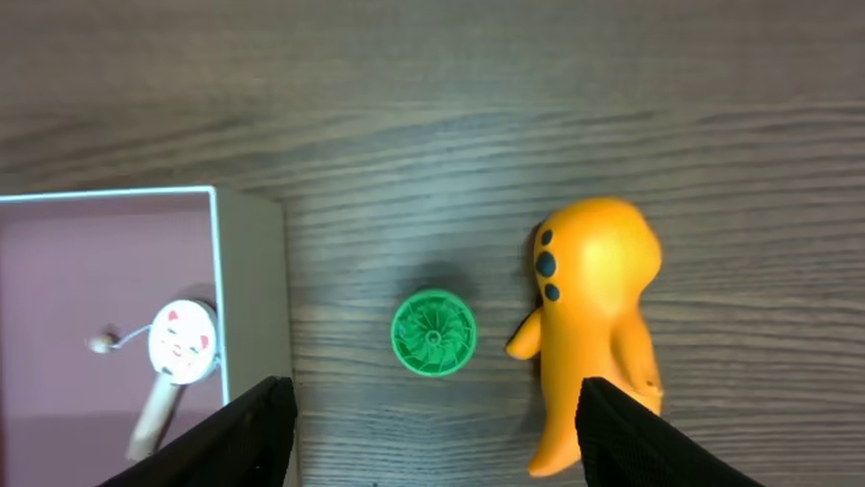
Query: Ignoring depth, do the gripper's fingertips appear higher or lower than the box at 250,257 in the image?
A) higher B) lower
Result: B) lower
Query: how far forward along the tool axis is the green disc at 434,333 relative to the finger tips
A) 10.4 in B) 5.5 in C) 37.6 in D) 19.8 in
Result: B) 5.5 in
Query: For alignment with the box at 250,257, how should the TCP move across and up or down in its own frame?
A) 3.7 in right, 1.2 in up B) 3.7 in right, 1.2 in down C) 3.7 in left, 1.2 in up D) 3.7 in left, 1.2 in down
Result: D) 3.7 in left, 1.2 in down
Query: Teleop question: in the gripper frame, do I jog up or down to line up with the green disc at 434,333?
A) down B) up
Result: A) down
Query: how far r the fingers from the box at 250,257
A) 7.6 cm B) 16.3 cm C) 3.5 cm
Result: B) 16.3 cm
